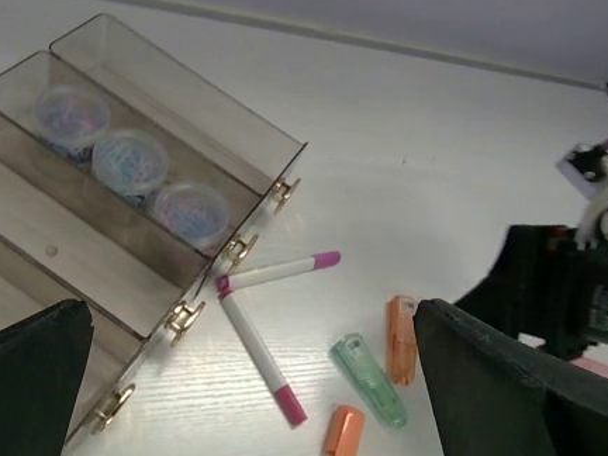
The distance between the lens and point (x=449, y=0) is 75.4 cm.
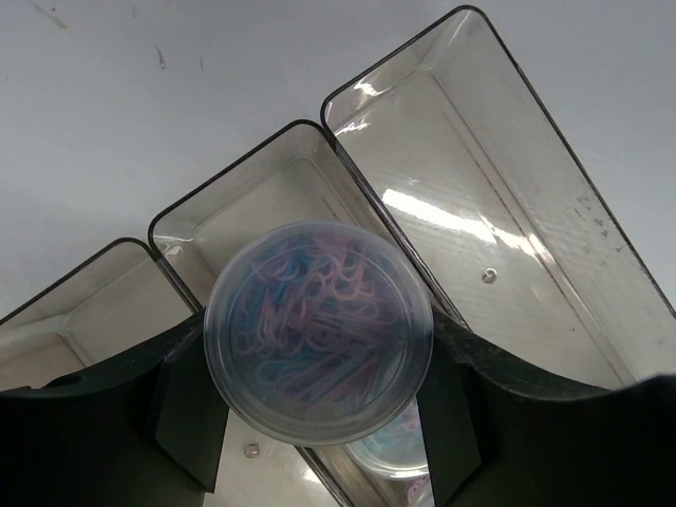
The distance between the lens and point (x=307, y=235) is 11.0 cm.
